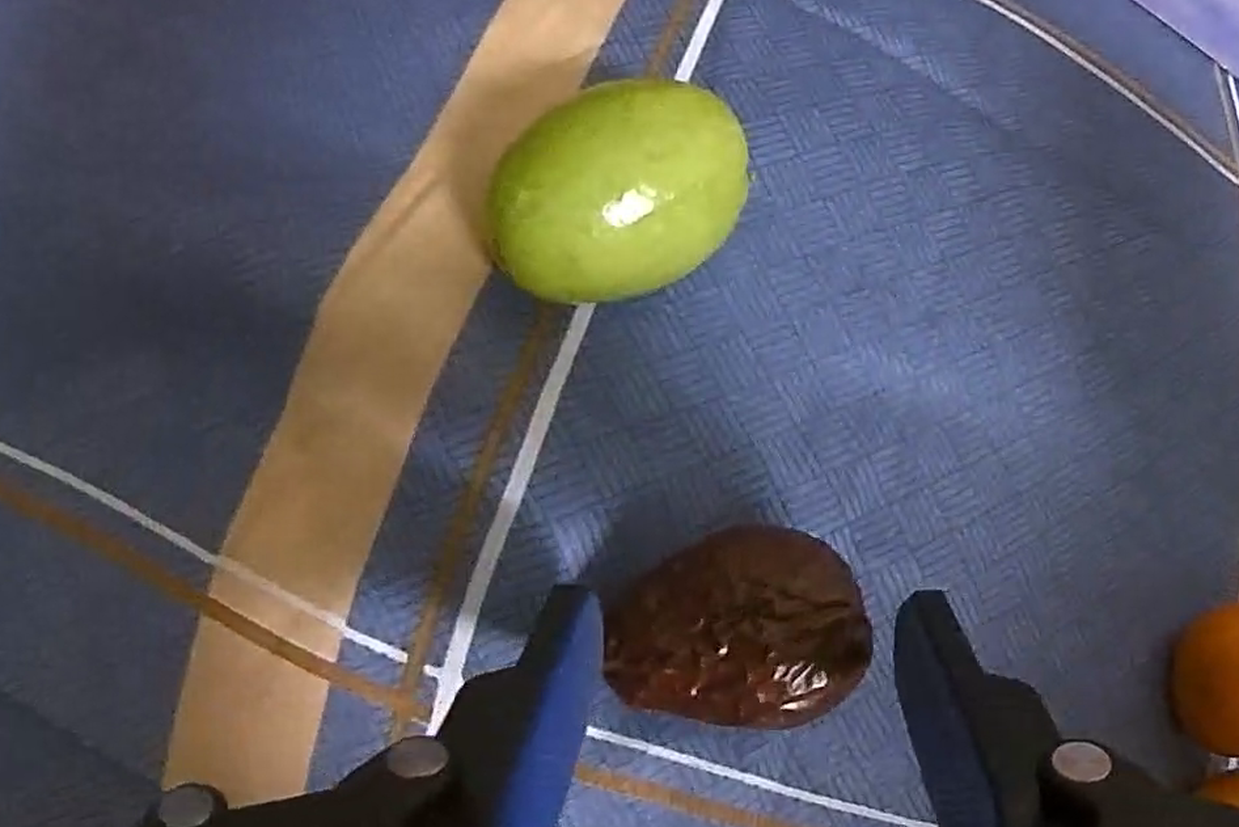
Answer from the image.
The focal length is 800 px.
If y increases upward from the bottom of the image, is the y of the green fruit at (x=617, y=189) minus the y of the wrinkled brown date negative or positive?
[A] positive
[B] negative
[A] positive
Starting a slow downward pan at the top of the picture, which would a viewer see before the other: the green fruit at (x=617, y=189) or the wrinkled brown date?
[A] the green fruit
[B] the wrinkled brown date
[A] the green fruit
